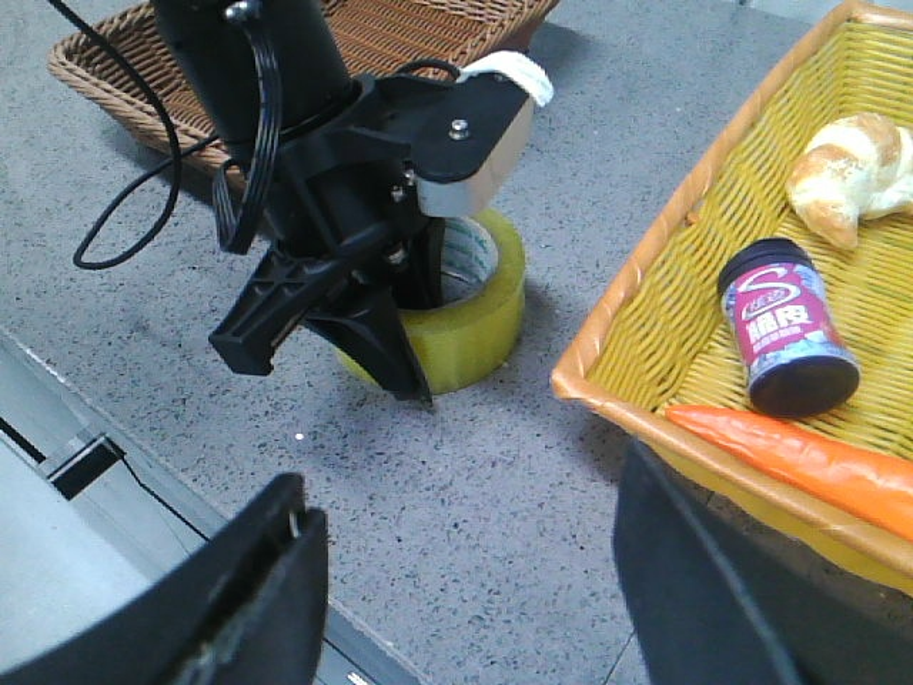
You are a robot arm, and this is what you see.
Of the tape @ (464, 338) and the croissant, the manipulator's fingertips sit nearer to the tape.
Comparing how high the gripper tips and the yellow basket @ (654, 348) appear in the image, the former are lower.
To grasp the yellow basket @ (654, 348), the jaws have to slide right.
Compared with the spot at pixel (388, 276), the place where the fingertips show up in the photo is lower.
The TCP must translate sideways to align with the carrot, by 0.161 meters right.
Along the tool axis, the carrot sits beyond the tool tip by 0.148 meters.
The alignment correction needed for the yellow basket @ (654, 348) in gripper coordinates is 0.093 meters right and 0.059 meters down.
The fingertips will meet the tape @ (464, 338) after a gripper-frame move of 0.001 meters right, 0.055 meters down and 0.220 meters forward.
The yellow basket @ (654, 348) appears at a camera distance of 0.339 meters.
